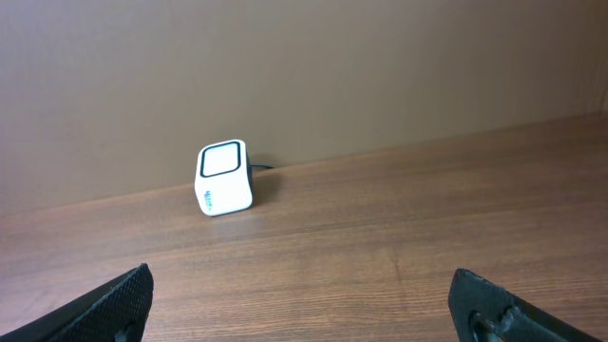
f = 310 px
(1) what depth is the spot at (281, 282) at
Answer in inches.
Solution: around 13.8 inches
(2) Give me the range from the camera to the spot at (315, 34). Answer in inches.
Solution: around 21.0 inches
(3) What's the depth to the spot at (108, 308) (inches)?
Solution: around 2.9 inches
